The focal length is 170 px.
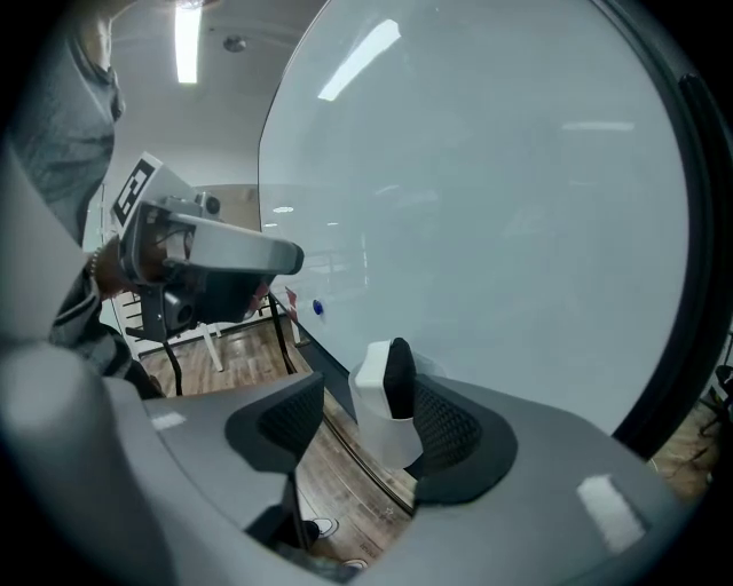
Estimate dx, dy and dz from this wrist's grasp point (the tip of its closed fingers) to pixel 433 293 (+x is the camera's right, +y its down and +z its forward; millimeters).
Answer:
(57, -51, 21)

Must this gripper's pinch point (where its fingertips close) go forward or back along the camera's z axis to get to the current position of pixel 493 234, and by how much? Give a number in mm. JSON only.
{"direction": "back", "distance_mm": 23}

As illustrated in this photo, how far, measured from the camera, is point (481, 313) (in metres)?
0.100

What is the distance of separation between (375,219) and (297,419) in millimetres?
163

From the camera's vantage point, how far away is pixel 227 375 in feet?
4.227

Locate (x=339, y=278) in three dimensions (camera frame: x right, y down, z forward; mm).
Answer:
(-41, -17, 242)

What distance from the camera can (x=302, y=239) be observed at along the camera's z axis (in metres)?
0.336

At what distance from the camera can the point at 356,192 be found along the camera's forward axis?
0.172m

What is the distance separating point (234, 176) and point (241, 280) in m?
3.079

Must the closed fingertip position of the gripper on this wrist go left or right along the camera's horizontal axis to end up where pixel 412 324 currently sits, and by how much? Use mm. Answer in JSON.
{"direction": "right", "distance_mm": 47}

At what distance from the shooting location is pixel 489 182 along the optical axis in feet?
0.248

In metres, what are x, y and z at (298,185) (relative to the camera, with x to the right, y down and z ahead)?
(-0.142, -0.212, 0.306)

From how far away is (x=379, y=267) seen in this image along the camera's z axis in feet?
0.559

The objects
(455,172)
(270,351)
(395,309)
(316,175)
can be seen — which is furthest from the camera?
(270,351)

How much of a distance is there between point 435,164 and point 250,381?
1.823 metres

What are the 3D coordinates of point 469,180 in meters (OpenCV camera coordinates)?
(0.060, -0.066, 0.084)

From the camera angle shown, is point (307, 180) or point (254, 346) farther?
point (254, 346)

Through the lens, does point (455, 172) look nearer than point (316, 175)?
Yes

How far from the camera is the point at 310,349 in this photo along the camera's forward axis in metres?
0.363

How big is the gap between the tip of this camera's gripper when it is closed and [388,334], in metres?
0.081

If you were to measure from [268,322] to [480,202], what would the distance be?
284.8cm

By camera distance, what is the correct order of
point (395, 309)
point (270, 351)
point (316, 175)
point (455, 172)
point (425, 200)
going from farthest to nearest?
1. point (270, 351)
2. point (316, 175)
3. point (395, 309)
4. point (425, 200)
5. point (455, 172)

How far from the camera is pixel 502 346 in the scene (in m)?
0.090

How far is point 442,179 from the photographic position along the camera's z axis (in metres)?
0.097

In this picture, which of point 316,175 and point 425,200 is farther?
point 316,175

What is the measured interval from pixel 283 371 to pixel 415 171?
174.9cm

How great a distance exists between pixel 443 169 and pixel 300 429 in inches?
6.61
